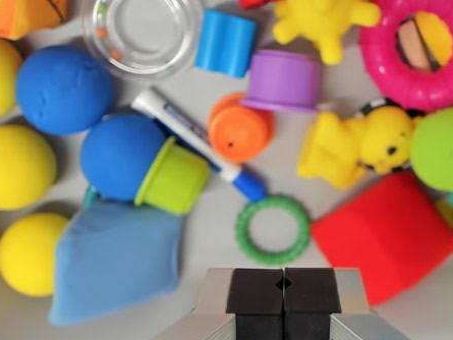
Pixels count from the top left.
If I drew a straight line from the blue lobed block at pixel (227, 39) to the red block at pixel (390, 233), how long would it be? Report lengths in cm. ~18 centimetres
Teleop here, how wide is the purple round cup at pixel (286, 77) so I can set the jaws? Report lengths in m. Approximately 0.05 metres.
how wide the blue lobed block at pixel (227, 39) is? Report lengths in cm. Probably around 4 centimetres.
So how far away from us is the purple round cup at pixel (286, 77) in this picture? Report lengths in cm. 34 centimetres from the camera.
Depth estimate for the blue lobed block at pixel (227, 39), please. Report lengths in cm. It's 35 centimetres away.
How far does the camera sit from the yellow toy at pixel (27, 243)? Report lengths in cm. About 38 centimetres from the camera.
